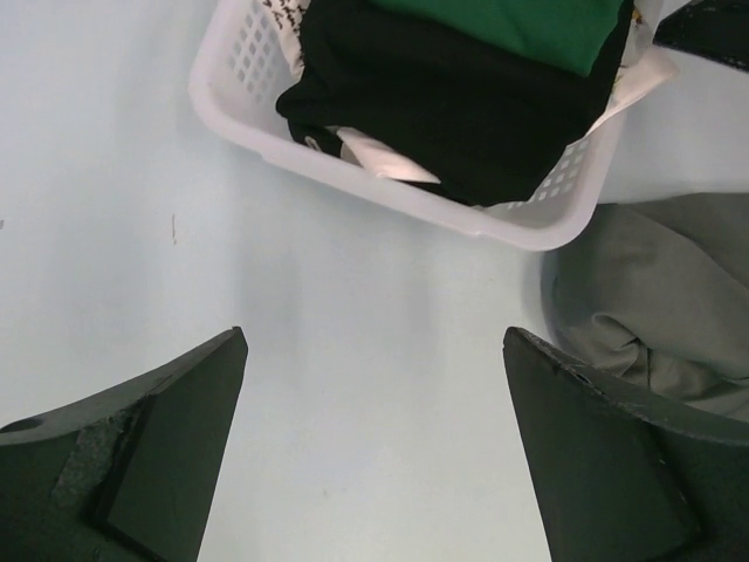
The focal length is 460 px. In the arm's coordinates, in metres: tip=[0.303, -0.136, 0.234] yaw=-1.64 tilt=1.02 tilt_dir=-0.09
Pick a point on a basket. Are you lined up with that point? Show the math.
Basket: pixel (352, 176)
Spot straight below the gripper: (365, 345)
Error right in the image ≈ -0.009 m
Error up in the image ≈ 0.100 m
Image right, in the arm's axes = (cos(yaw), sin(yaw)) = (cos(-1.64), sin(-1.64)) = (-0.069, -0.998)
Image up, in the arm's axes = (-sin(yaw), cos(yaw)) = (0.998, -0.069)
Move = error right * image right + error up * image up = -0.009 * (-0.069, -0.998) + 0.100 * (0.998, -0.069) = (0.100, 0.002) m
Goal = tip + move = (0.303, -0.136) + (0.100, 0.002) = (0.403, -0.134) m
Distance to move = sqrt(0.100^2 + 0.002^2) = 0.100 m
Lined up (within 0.02 m)? 0.100 >= 0.02, so no
